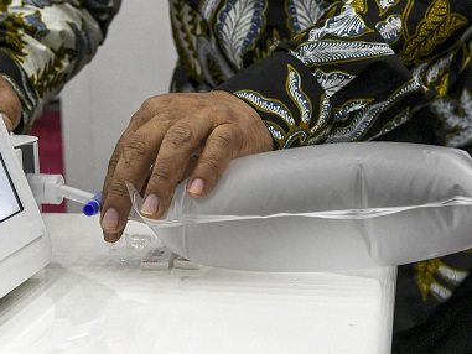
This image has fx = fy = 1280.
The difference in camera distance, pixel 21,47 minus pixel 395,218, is 0.52 metres.
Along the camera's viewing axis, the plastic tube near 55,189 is 1.28 metres out.
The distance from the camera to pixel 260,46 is 1.61 metres.
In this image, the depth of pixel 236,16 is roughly 1.61 metres.
